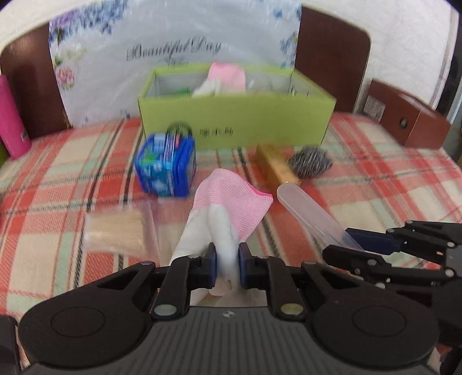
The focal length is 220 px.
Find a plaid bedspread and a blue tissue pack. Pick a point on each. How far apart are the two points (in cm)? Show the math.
Plaid bedspread: pixel (375, 179), depth ~ 30.2 cm
Blue tissue pack: pixel (166, 164), depth ~ 20.8 cm
Difference in the image plane ~ 31.3 cm
Depth difference = 30.2 - 20.8 = 9.4 cm
Total distance = sqrt(difference in the image plane**2 + depth difference**2) = sqrt(31.3**2 + 9.4**2) = 32.7 cm
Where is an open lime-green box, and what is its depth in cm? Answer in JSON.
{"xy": [237, 115], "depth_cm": 27.0}
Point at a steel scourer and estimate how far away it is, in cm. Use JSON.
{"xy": [312, 163], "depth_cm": 26.0}
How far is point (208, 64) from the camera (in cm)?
34.5
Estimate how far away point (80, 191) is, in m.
0.240
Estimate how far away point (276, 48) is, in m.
0.342
